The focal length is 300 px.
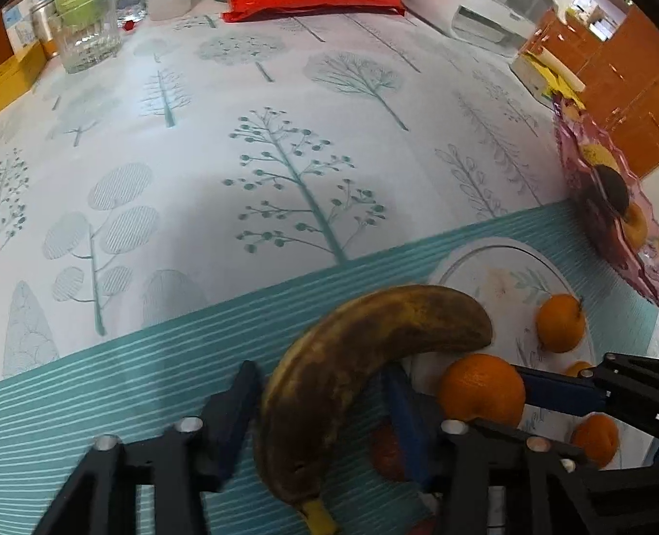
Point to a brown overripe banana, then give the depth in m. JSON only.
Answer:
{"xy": [358, 358], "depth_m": 0.105}

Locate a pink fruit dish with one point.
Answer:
(610,207)

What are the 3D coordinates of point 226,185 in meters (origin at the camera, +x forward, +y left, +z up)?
(0.156, 0.057, 0.047)

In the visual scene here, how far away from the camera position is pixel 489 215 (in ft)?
0.64

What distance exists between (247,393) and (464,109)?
0.31 m

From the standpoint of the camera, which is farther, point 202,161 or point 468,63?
point 468,63

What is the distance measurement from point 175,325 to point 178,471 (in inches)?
3.24

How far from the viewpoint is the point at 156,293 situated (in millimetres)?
125

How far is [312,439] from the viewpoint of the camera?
9.2cm

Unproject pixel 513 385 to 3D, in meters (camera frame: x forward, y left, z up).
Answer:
(0.103, -0.080, -0.048)

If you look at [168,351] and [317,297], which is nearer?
[168,351]

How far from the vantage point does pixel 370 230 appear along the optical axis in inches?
6.42

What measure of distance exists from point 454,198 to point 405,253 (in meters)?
0.07

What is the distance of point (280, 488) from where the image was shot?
0.09 metres

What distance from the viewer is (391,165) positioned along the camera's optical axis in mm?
188

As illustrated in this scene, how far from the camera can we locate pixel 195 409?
109mm

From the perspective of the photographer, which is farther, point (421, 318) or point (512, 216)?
point (512, 216)

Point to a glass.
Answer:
[86,38]

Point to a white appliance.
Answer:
[503,9]

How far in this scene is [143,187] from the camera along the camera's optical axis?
14.5cm

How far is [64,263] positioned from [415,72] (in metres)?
0.35
